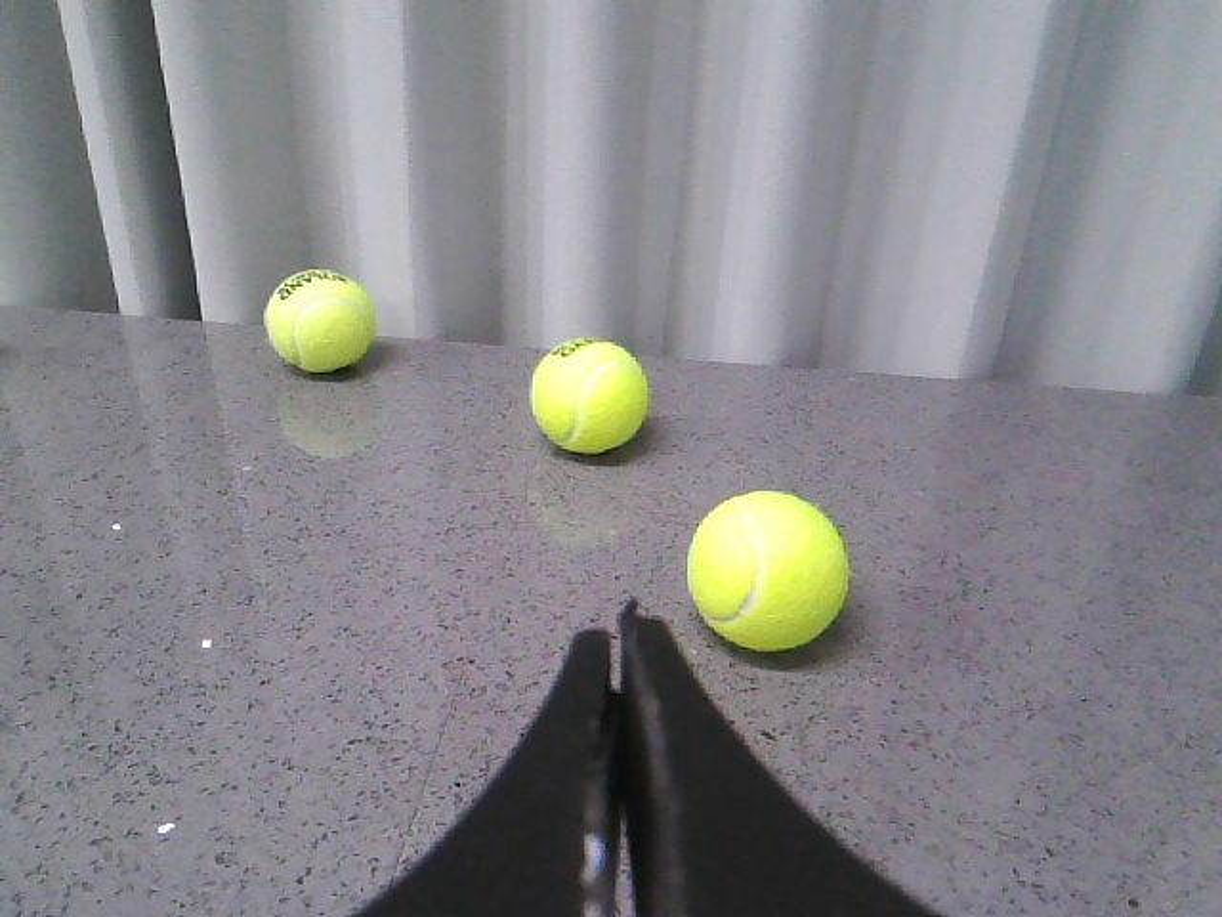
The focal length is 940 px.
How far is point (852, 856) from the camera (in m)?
0.068
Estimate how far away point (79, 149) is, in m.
0.690
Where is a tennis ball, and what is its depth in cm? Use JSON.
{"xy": [766, 554], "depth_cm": 36.9}
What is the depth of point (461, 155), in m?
0.647
